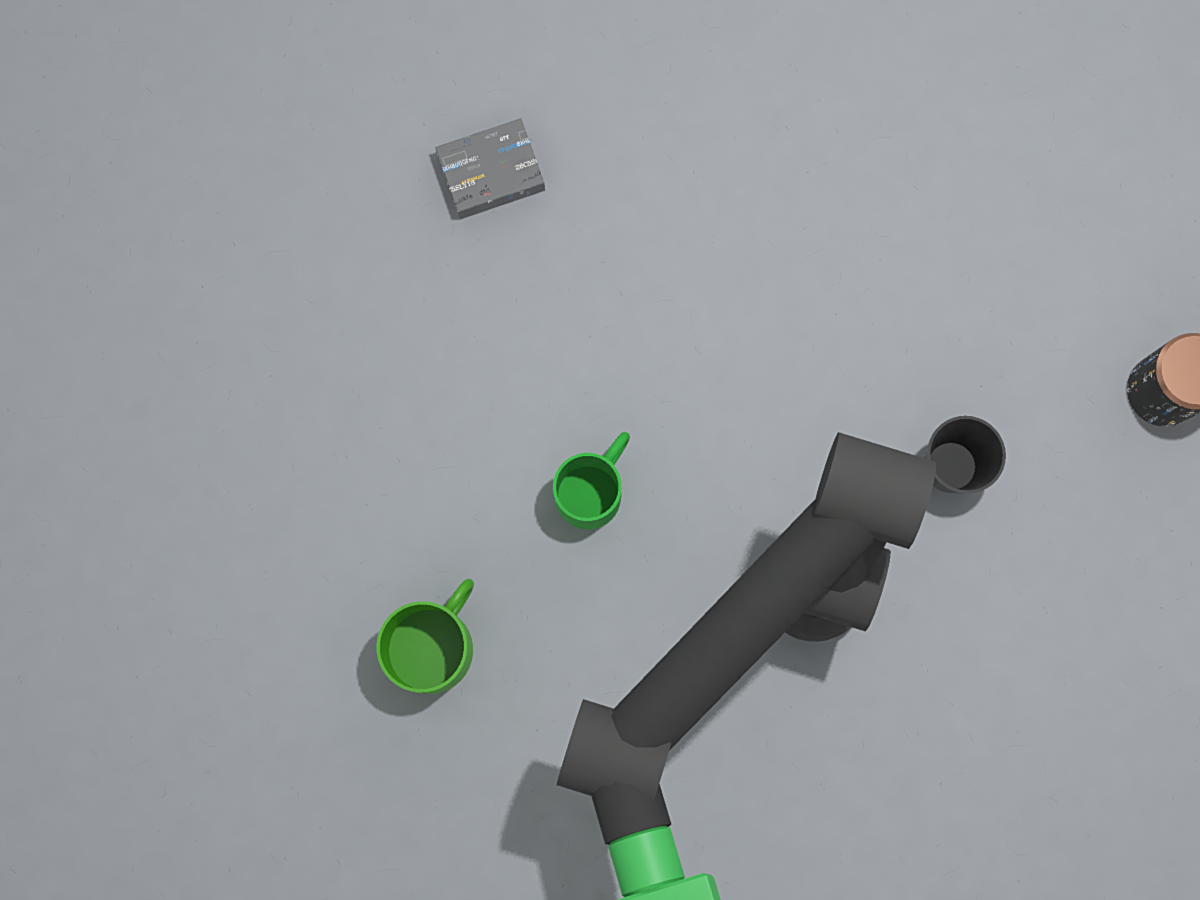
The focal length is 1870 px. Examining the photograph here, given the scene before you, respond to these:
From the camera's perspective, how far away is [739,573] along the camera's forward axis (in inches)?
72.96

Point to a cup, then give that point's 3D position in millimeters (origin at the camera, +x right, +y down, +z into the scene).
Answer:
(966, 455), at (366, 5, 1866)

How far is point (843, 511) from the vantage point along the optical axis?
5.050 feet

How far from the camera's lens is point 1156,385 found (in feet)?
5.845

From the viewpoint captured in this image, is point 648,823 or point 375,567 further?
point 375,567

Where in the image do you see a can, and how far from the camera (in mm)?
[1167,382], 1769 mm

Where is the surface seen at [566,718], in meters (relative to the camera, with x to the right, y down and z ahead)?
(-0.033, 0.263, 1.832)

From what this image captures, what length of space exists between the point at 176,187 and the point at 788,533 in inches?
30.09

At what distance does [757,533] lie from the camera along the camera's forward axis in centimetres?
185.9

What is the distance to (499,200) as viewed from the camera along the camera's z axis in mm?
1890

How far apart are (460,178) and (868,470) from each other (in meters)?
0.583

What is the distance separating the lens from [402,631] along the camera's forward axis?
1.842 m

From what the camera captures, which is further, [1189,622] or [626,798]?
[1189,622]

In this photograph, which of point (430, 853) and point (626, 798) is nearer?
point (626, 798)

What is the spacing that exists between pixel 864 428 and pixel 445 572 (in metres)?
0.443

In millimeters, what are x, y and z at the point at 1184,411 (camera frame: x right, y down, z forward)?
(558, -37, 1785)

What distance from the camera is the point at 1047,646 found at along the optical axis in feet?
6.041

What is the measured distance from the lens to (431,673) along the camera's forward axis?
183.5 cm

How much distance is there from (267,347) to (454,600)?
335mm
